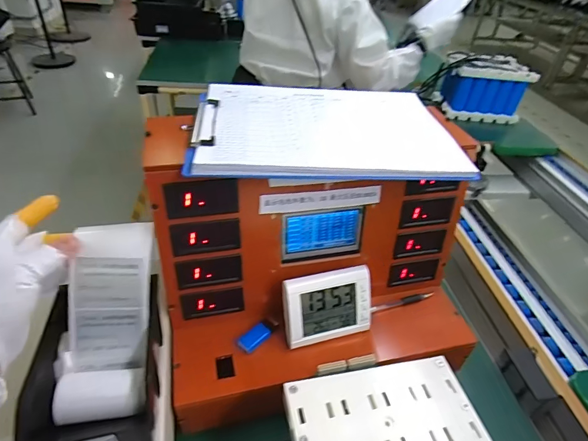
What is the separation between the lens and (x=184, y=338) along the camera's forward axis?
1.582 feet

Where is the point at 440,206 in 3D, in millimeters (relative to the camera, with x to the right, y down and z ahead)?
(197, -19, 514)

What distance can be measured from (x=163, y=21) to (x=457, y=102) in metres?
1.408

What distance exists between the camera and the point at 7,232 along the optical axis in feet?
1.088

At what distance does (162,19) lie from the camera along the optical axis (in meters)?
1.812

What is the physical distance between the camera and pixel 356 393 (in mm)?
375

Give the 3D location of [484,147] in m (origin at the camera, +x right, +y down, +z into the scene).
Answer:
(0.550, -0.211, 1.107)

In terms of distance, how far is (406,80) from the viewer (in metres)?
1.123

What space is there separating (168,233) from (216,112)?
6.30 inches

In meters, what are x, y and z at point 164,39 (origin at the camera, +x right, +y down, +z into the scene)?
(-0.620, -0.871, 1.844)

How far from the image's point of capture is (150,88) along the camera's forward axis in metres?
1.416

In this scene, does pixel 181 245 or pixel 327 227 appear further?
pixel 327 227

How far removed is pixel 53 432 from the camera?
33.9cm

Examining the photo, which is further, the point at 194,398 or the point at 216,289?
the point at 216,289

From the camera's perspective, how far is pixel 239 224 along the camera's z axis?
0.451m

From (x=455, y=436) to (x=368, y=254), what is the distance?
0.779 ft

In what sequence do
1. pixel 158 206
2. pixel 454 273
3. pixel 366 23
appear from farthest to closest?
pixel 366 23
pixel 454 273
pixel 158 206

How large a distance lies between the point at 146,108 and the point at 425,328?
53.13 inches

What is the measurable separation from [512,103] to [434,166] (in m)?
0.967

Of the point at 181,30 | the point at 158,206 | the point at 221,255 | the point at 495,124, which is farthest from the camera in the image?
the point at 181,30

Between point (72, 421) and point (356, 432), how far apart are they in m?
0.255

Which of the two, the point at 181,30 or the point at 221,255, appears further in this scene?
the point at 181,30

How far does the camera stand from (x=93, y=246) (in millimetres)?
370
